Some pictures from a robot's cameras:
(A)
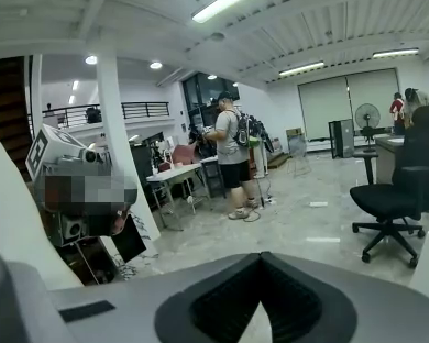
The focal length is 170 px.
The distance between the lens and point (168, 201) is 2.96 metres.
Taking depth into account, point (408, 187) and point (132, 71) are 8.30 metres apart.
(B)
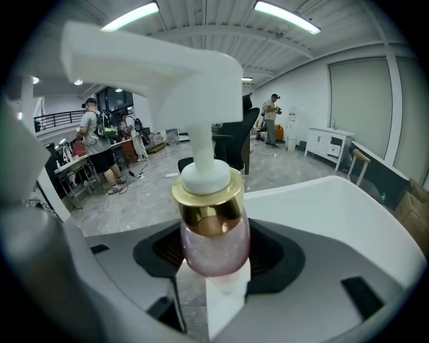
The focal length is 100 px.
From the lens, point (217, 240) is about 0.05 metres away.
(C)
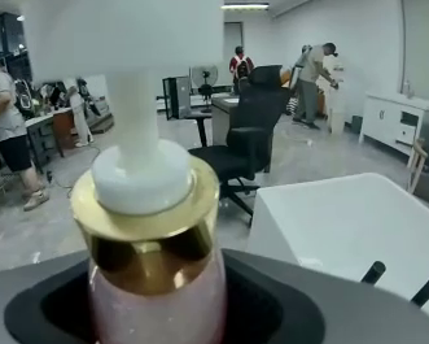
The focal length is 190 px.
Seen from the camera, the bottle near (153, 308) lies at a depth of 0.06 metres.
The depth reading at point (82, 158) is 2.56 metres.
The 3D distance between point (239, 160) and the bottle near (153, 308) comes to 1.40 metres.
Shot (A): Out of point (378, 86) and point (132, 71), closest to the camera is point (378, 86).
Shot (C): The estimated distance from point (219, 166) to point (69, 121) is 3.20 metres.
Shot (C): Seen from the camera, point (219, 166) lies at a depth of 1.33 metres.
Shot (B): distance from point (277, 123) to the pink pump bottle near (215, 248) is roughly 4.60 metres
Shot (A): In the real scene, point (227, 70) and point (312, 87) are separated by 3.02 metres, point to point.
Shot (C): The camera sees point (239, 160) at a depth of 1.43 metres.
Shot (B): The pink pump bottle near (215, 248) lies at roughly 0.05 metres from the camera.
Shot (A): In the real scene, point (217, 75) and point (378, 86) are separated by 4.95 metres, point to point.
